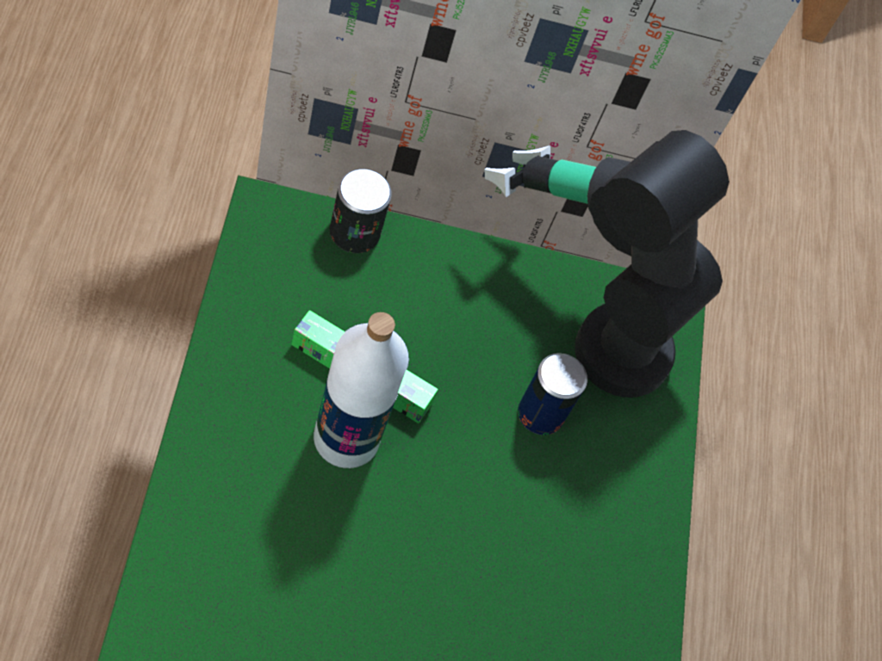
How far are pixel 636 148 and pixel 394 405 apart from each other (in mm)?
704

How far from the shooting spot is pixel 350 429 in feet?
5.655

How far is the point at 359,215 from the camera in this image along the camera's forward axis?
1.899 m

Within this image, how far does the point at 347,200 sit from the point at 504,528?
491 mm

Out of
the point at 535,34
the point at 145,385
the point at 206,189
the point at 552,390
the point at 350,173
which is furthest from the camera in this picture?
the point at 206,189

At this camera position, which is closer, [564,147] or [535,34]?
[535,34]

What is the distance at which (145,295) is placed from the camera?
8.518 ft

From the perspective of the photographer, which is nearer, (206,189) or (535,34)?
(535,34)

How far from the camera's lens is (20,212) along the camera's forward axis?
8.636 ft

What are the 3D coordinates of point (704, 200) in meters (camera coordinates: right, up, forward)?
(0.318, 0.157, 1.681)

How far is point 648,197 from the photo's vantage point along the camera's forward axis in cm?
164.8

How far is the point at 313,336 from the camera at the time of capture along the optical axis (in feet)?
6.094

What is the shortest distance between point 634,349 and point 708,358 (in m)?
0.911

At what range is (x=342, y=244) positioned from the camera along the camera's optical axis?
1970mm

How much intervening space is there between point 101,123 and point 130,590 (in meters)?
1.329

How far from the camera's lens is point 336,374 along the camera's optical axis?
5.398ft

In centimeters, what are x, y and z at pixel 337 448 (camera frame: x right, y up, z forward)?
(-13.3, -15.1, 177.9)
